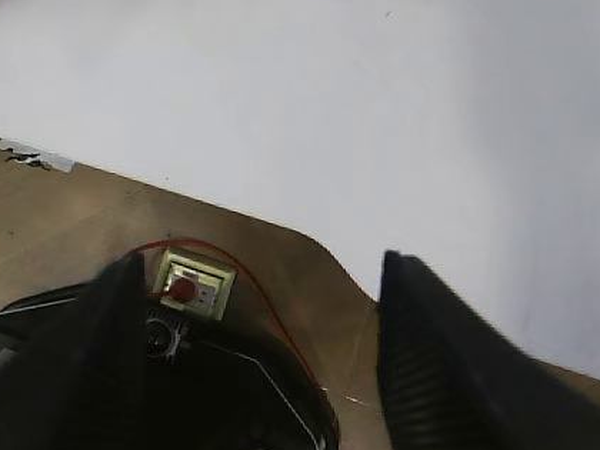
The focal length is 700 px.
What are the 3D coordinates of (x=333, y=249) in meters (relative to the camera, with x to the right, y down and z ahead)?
(0.018, 0.013, 0.384)

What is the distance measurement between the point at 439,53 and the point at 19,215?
39.60 inches

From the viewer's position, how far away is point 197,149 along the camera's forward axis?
1.290 feet

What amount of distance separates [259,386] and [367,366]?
7.77 inches

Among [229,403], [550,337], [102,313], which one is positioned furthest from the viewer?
[229,403]

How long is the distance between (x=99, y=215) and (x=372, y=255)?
2.984ft

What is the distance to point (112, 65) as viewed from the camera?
0.400 m

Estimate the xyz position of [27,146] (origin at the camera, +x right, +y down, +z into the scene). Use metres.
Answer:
(-0.160, -0.046, 0.403)

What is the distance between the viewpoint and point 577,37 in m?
0.380

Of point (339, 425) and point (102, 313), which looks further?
point (339, 425)

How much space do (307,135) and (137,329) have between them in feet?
0.931

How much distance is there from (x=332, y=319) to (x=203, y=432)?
1.094ft

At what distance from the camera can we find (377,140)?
0.386m

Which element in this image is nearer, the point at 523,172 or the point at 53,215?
the point at 523,172

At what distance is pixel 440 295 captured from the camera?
0.104 m

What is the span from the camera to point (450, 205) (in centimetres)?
38.1

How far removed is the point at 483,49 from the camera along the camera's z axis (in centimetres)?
38.4

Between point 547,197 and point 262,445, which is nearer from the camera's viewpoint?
point 547,197

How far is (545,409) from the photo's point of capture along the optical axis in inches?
3.10

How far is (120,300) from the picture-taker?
4.00 inches

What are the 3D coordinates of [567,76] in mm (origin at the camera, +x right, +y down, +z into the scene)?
(143, -80, 380)

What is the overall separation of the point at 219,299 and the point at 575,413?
1.123 metres

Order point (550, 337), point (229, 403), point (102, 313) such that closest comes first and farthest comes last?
point (102, 313), point (550, 337), point (229, 403)
